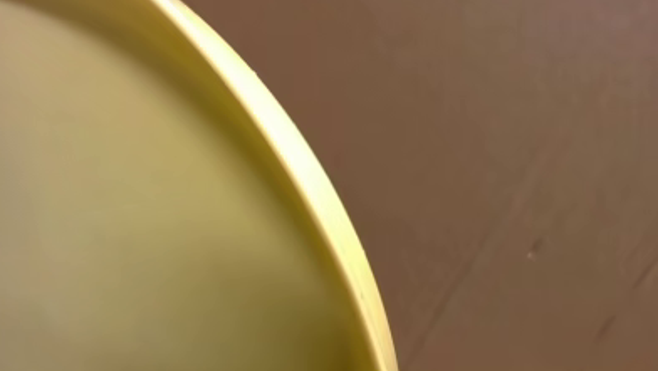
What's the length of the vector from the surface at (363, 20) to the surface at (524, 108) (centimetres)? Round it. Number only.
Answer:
15
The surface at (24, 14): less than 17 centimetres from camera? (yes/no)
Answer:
yes
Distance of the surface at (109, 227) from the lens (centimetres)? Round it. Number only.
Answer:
13
